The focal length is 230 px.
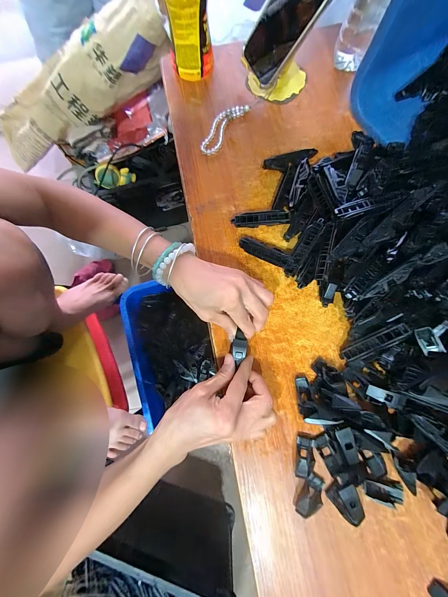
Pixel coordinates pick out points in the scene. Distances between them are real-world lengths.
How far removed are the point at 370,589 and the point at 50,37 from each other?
64.66 inches

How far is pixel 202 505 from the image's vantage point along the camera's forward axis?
0.764 m

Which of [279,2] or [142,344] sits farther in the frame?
[142,344]

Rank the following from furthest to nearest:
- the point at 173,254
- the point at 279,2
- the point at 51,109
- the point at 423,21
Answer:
the point at 51,109, the point at 279,2, the point at 423,21, the point at 173,254

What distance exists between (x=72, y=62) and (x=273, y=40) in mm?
505

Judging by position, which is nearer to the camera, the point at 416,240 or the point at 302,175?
the point at 416,240

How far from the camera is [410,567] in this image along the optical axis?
0.270 m

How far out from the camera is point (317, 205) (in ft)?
1.029

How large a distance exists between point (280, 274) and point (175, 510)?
789 millimetres

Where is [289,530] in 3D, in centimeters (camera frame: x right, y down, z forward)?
(7.0, 24.9, 27.4)

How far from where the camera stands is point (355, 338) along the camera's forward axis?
293 millimetres

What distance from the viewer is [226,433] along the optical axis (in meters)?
0.231

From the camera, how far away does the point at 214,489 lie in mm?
837

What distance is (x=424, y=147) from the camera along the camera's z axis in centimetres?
29.8

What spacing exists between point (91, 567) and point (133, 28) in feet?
4.487

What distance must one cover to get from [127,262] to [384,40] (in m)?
0.888

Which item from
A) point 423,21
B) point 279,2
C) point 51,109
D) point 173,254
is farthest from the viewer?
point 51,109

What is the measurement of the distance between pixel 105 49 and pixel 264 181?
1.735ft

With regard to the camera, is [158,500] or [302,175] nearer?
[302,175]

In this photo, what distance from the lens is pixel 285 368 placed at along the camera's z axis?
0.303 m

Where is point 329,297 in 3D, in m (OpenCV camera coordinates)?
(0.135, -0.003, 0.306)

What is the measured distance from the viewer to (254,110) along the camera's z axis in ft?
1.183

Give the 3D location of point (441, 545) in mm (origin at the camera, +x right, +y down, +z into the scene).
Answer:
(228, 258, 273)
